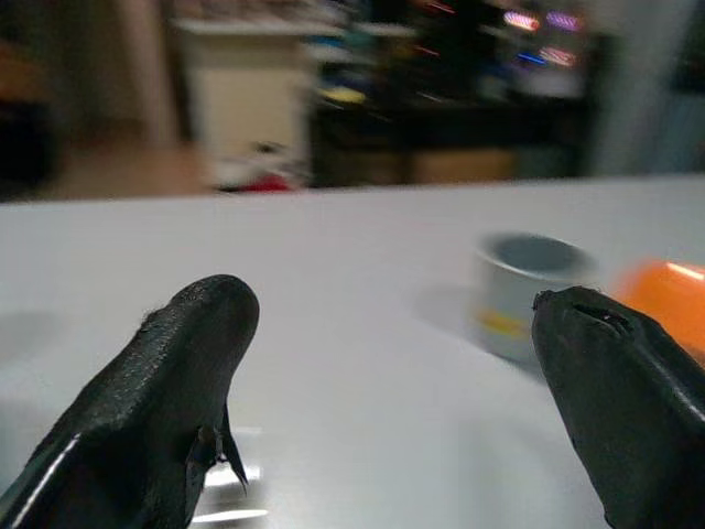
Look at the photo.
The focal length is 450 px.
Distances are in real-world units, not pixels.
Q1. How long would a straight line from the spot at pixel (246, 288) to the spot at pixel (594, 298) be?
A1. roughly 71 mm

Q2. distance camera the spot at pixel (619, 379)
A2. The spot at pixel (619, 379) sits about 71 mm away.

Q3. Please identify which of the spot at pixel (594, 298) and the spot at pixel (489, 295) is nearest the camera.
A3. The spot at pixel (594, 298) sits closer.

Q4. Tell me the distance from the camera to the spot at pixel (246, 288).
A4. Looks like 99 mm.

